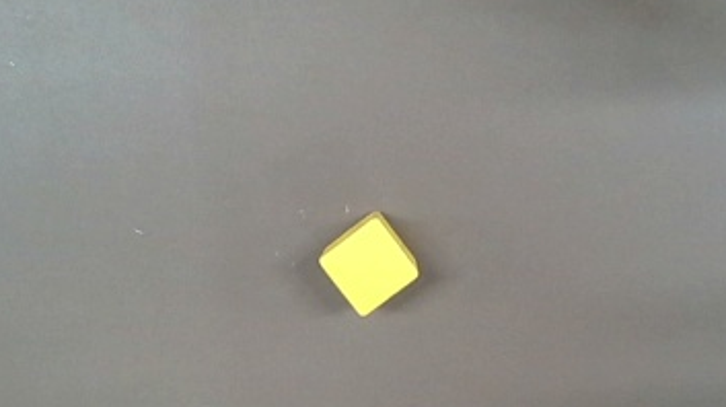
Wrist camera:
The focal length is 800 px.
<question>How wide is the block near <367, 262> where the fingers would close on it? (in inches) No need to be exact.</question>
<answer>Best guess: 2 inches.</answer>
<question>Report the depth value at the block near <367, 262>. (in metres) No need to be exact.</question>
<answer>Looks like 0.53 metres.</answer>
